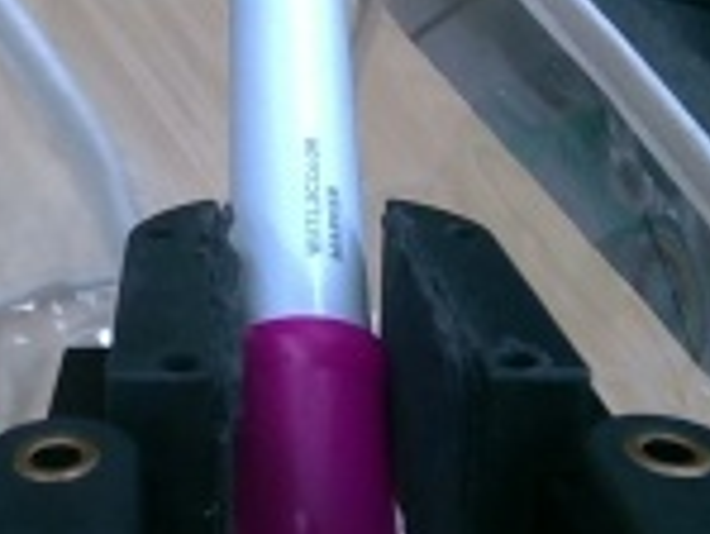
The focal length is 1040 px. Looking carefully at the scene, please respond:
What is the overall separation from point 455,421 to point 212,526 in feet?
0.07

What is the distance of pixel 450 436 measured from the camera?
0.08 m

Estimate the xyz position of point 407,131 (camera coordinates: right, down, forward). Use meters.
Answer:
(0.022, -0.061, 0.465)

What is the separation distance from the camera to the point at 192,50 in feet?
1.46

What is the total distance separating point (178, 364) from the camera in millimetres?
80

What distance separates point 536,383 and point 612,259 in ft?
1.30

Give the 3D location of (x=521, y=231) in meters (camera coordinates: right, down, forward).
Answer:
(0.069, -0.016, 0.455)

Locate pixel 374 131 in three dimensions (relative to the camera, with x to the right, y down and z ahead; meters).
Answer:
(0.007, -0.060, 0.458)

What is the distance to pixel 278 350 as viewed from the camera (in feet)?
0.34

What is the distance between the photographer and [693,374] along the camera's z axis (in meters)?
0.44

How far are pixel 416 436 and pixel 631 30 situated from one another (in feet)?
5.80

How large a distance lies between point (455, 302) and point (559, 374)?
0.040ft

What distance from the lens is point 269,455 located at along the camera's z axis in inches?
3.76

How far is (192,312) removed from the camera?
86 mm

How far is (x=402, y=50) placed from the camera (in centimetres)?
49.4

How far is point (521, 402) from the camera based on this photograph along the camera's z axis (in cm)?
7.8
